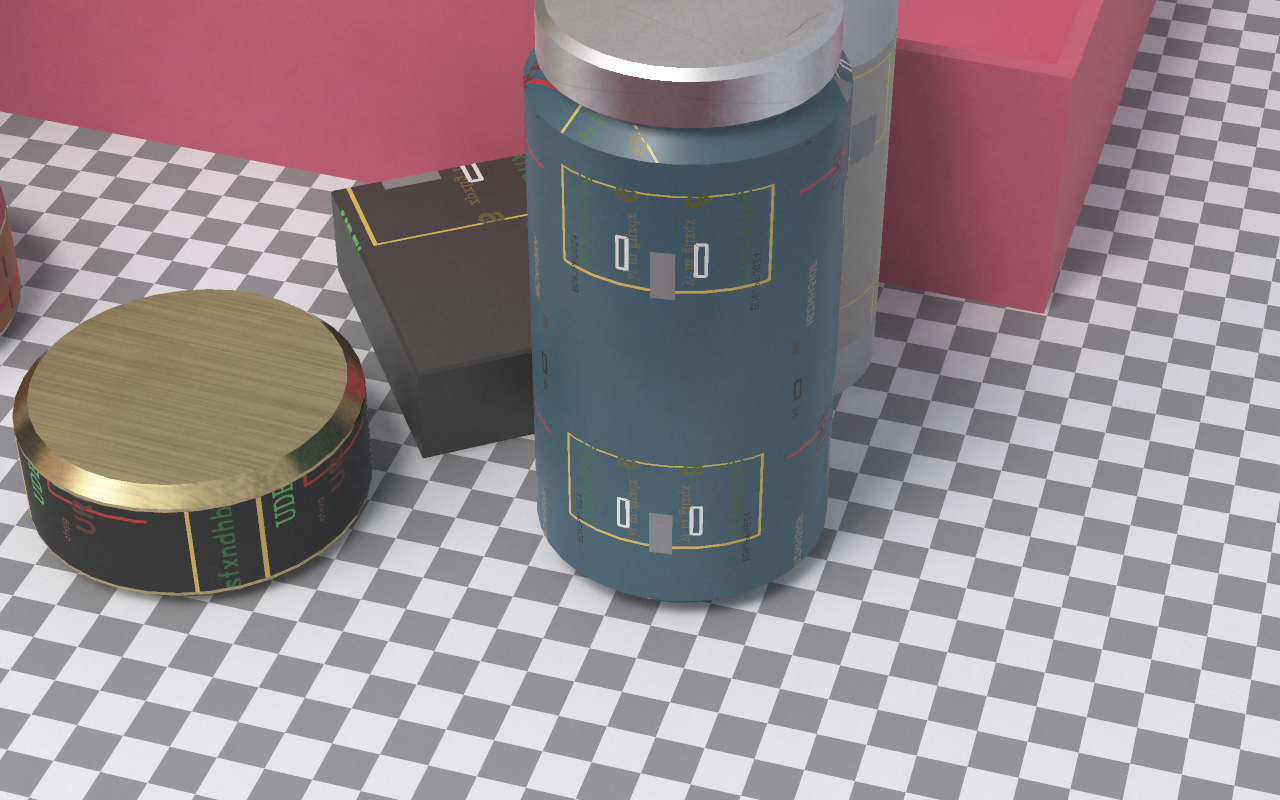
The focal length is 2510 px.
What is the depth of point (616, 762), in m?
0.559
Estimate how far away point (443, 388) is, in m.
0.629
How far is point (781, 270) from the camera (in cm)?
53.9
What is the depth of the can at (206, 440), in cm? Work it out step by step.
True span ≈ 8.3 cm
Endpoints: (21, 469), (367, 416)
Span in the image = √((367 − 21)² + (469 − 416)²) = 350 px
Depth = focal length × true span / span in the image = 2510 × 8.3 / 350 = 59.5 cm
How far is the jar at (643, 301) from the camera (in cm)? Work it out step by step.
True span ≈ 6.9 cm
Endpoints: (530, 301), (839, 301)
Span in the image = 839 − 530 = 309 px
Depth = focal length × true span / span in the image = 2510 × 6.9 / 309 = 56.0 cm
